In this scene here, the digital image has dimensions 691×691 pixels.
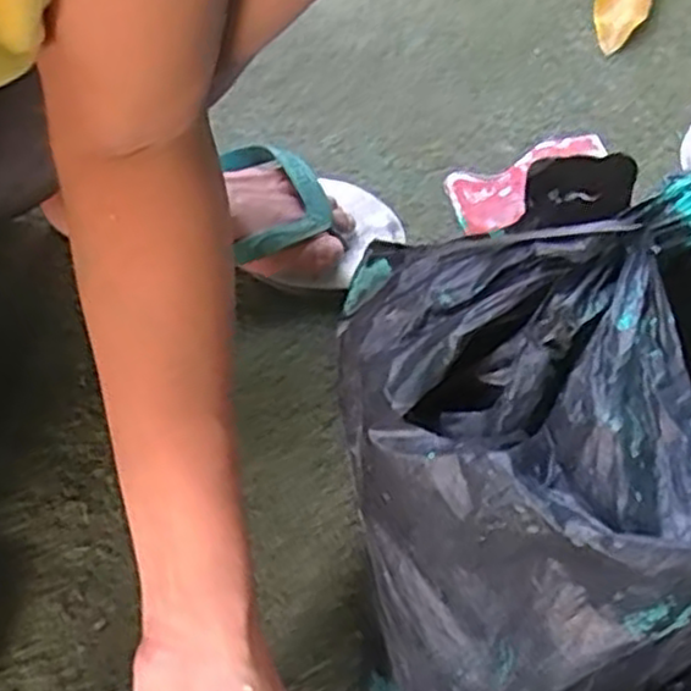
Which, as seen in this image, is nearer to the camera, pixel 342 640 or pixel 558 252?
pixel 558 252

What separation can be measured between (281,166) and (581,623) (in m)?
0.424

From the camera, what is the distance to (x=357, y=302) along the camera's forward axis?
37.8 centimetres

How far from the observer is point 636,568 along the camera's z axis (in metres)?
0.275

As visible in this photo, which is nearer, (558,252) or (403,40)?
(558,252)

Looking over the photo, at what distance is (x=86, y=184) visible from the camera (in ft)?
1.227

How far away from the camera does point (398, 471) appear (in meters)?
0.310

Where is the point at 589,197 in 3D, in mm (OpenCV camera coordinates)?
(107, -65, 369)

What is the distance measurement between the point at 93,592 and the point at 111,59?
12.30 inches

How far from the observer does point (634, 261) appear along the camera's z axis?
1.023ft

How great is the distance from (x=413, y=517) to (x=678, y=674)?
191 millimetres

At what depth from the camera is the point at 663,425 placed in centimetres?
29.9

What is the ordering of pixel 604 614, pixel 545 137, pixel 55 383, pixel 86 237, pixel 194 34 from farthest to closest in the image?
pixel 545 137, pixel 55 383, pixel 86 237, pixel 194 34, pixel 604 614

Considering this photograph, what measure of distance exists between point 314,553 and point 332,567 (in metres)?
0.014

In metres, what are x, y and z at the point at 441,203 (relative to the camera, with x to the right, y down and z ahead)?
(0.076, -0.111, 0.662)

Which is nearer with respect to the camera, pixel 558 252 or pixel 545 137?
pixel 558 252

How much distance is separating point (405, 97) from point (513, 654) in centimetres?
54.2

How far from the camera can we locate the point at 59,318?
63.0cm

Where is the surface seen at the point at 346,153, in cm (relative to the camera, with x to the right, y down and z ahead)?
(0.1, -15.9, 70.2)

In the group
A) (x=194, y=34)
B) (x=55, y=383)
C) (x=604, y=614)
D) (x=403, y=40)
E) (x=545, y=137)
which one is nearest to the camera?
(x=604, y=614)

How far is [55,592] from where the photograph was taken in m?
0.500

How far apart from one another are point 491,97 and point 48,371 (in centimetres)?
42.9

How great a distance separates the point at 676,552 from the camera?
0.892ft
